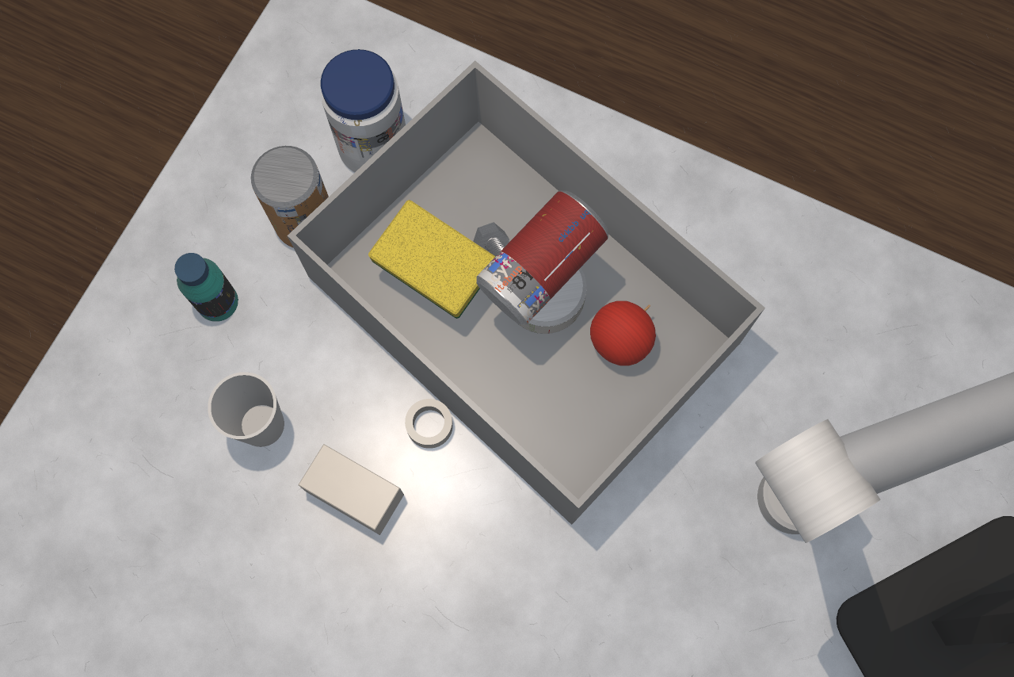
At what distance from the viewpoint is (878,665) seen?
1.084 meters

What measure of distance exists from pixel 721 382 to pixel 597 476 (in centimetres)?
16.3

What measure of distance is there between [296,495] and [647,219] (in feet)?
1.457

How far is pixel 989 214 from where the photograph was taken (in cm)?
198.7

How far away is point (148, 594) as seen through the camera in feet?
3.658

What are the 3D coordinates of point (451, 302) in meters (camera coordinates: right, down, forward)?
(-0.055, -0.036, 1.126)

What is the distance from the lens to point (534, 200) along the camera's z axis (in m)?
1.227

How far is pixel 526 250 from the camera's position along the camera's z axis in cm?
105.5

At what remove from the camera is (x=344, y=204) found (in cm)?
113.2

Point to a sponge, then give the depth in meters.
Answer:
[431, 258], 1.136 meters

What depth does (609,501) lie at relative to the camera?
1.139 m

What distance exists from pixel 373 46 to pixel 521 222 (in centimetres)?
27.2

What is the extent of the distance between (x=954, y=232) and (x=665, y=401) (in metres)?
1.050

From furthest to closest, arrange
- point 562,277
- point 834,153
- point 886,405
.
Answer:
1. point 834,153
2. point 886,405
3. point 562,277

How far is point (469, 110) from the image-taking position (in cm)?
121.1

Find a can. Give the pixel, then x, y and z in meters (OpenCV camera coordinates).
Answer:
(287, 187), at (-0.213, -0.147, 1.103)

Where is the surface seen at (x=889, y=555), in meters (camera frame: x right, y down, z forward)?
(0.378, 0.214, 1.123)

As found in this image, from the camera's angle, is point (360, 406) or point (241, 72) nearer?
point (360, 406)

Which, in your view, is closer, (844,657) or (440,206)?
(844,657)
